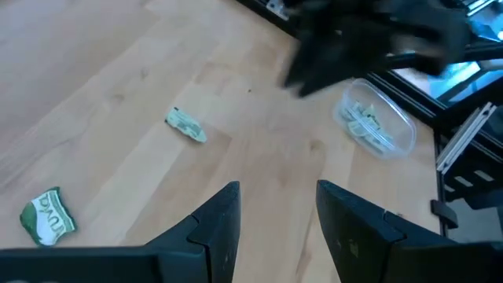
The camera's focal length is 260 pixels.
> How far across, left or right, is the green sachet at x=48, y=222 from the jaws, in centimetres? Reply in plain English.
The side-to-side move that centers the gripper on the green sachet at x=48, y=222 is 19 cm left.
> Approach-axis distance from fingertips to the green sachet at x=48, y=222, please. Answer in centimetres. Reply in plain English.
In the gripper's forward direction, the gap from the tips to the green sachet at x=48, y=222 measures 9 cm.
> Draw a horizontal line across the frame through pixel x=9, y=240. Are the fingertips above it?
Yes.
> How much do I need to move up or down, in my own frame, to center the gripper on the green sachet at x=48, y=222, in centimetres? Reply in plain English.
The up/down offset of the green sachet at x=48, y=222 from the tool axis, in the tool frame, is 9 cm down.
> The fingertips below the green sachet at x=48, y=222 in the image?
No.
